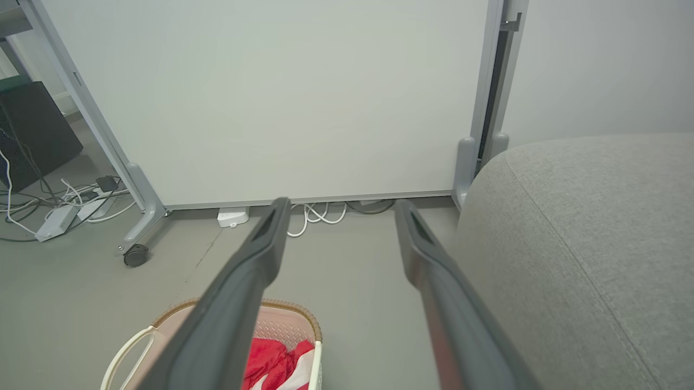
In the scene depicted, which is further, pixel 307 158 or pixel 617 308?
pixel 307 158

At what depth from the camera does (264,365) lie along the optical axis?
40.3 centimetres

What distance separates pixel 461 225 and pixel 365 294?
0.268 m

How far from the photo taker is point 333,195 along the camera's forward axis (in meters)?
0.791

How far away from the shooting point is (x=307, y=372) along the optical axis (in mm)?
388

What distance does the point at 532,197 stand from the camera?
30.8 centimetres

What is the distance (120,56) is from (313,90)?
18.22 inches

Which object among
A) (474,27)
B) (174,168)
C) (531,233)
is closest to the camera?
(531,233)

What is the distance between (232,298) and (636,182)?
39.1 centimetres

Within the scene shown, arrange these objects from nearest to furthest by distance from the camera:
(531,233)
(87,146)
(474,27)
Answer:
(531,233)
(474,27)
(87,146)

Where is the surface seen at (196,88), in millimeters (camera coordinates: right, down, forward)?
(-359, -255, 632)

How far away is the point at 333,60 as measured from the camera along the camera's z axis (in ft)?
1.897

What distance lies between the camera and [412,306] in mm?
568

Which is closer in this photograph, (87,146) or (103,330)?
(103,330)

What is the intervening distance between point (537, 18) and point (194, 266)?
3.292ft

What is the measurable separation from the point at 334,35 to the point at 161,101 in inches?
18.22

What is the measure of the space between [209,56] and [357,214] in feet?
1.866

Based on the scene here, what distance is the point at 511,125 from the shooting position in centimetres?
64.3

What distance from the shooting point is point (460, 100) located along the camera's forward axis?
610mm

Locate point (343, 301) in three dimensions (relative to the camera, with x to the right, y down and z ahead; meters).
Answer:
(-0.003, 0.244, 0.597)

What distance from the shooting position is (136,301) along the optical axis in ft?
2.160

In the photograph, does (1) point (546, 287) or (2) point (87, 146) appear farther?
(2) point (87, 146)

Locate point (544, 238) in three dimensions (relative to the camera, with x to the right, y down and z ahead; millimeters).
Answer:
(204, 46, 267)
